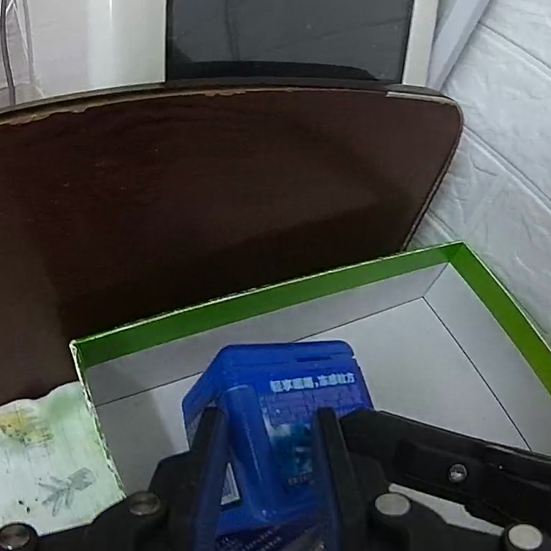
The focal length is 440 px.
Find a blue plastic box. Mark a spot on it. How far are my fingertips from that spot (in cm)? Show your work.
Where the fingertips would meet: pixel (277, 426), depth ~ 13.1 cm
Blue plastic box: pixel (270, 391), depth ~ 12.8 cm
Forward = object depth - fingertip depth = 12.8 - 13.1 = -0.3 cm
Right of the fingertips ~ -0.2 cm
Down from the fingertips ~ -1.1 cm
Distance = sqrt(forward**2 + right**2 + down**2) = sqrt((-0.3)**2 + (-0.2)**2 + (-1.1)**2) = 1.2 cm
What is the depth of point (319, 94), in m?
0.164
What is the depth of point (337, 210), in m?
0.237
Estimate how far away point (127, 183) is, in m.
0.146
